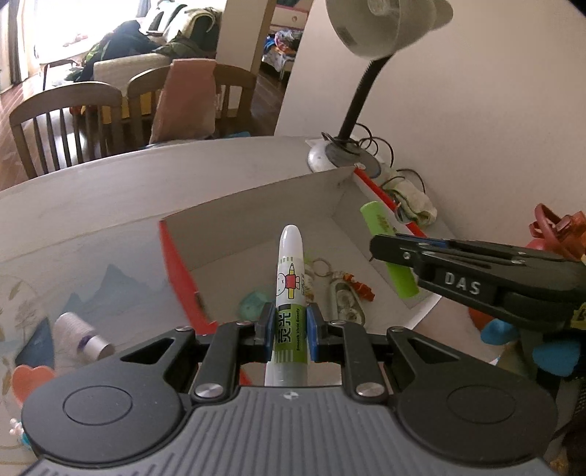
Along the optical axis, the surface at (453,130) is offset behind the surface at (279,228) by 4.9 inches.
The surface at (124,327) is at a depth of 10.3 inches.
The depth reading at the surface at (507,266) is 4.5 inches.
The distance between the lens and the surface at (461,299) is 4.8 inches.
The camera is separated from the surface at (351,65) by 27.2 inches.
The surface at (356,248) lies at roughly 16.7 inches from the camera.
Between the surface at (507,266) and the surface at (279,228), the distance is 11.8 inches.
